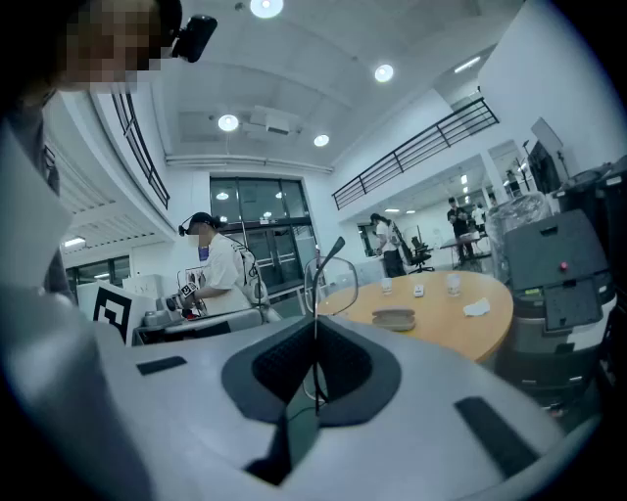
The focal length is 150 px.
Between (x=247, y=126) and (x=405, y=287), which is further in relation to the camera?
(x=247, y=126)

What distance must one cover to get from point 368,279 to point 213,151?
5.686 meters

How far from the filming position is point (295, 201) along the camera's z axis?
554.1cm

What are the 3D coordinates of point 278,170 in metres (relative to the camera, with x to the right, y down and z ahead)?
(-1.339, -2.681, 4.983)

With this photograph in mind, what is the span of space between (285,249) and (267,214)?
52.67 inches

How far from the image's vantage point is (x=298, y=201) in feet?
18.384

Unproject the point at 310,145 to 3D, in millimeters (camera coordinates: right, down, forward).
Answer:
(-202, -3709, 4934)

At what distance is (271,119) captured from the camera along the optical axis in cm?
325.7

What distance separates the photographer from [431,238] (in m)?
4.677

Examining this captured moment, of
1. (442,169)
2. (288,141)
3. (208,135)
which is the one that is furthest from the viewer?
(288,141)

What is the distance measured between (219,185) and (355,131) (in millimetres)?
4970

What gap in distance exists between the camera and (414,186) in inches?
134.34

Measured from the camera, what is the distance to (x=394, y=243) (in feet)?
7.355

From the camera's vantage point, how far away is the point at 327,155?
549.7cm

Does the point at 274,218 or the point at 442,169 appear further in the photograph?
the point at 274,218

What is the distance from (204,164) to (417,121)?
624.6 cm

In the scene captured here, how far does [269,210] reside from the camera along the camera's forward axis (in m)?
4.979

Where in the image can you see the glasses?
(331, 287)
